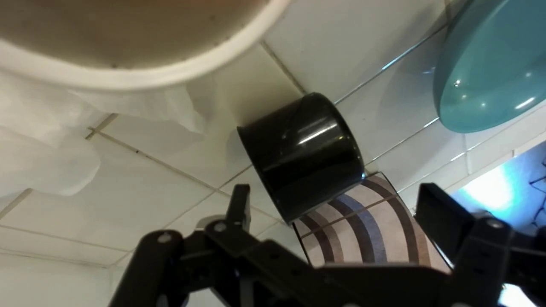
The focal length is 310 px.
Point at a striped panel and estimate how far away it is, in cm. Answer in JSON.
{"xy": [371, 232], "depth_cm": 31.2}
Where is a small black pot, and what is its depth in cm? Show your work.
Location: (303, 157)
Edge pixels: (281, 108), (329, 200)
Span in the image = √((329 − 281)² + (200 − 108)²) = 104 px
Physical span ≈ 6.6 cm
Depth = focal length × physical span ÷ span in the image = 310 × 6.6 ÷ 104 = 19.7 cm
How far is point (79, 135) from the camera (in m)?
0.173
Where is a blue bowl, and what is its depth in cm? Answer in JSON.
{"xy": [490, 77], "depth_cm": 24.9}
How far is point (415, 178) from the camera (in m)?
0.398
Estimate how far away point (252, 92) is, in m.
0.209
